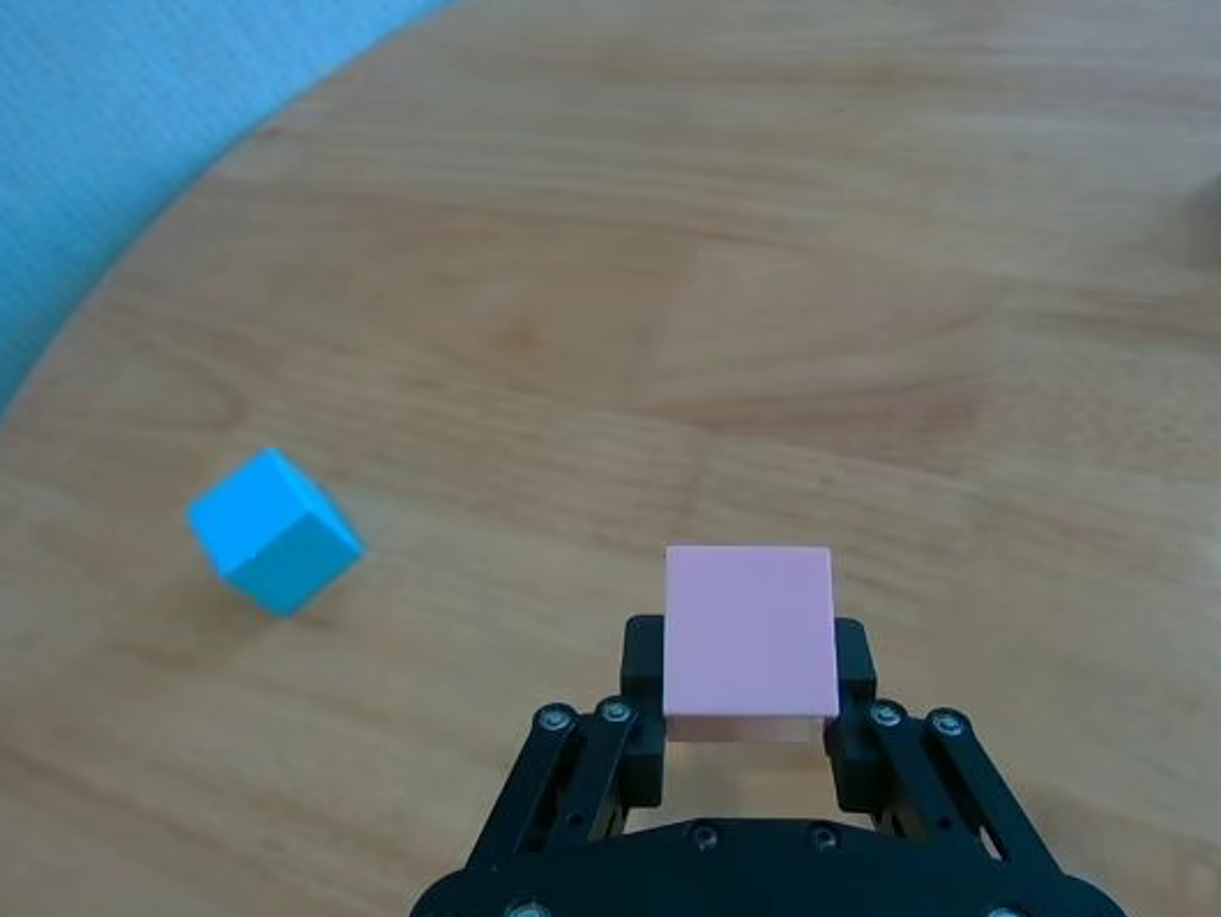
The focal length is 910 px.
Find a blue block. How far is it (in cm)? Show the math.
Position in the image: (275, 537)
Endpoints: (230, 478), (314, 590)
Apparent size = √((314 - 230)² + (590 - 478)²) = 140 px
Physical size ≈ 4.1 cm
Distance = focal length × physical size / apparent size = 910 × 4.1 / 140 = 26.6 cm
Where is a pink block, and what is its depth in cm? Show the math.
Position in the image: (752, 616)
Endpoints: (664, 643), (832, 643)
Apparent size = 832 - 664 = 168 px
Physical size ≈ 2.8 cm
Distance = focal length × physical size / apparent size = 910 × 2.8 / 168 = 15.2 cm
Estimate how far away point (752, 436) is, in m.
0.271
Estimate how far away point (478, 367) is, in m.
0.308
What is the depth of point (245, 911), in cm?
22.4
